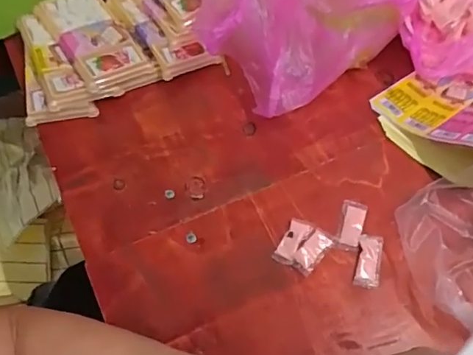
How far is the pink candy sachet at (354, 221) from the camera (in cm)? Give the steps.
Endpoints: (356, 202), (347, 246)
Physical size ≈ 4.7 cm
Size in the image = √((356 - 347)² + (246 - 202)²) = 45 px
Focal length ≈ 480 px
Distance from the camera = focal length × physical size / size in the image = 480 × 4.7 / 45 = 50.1 cm
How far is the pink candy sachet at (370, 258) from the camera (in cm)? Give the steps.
Endpoints: (373, 236), (365, 287)
Physical size ≈ 5.3 cm
Size in the image = √((373 - 365)² + (287 - 236)²) = 52 px
Distance from the camera = focal length × physical size / size in the image = 480 × 5.3 / 52 = 48.9 cm
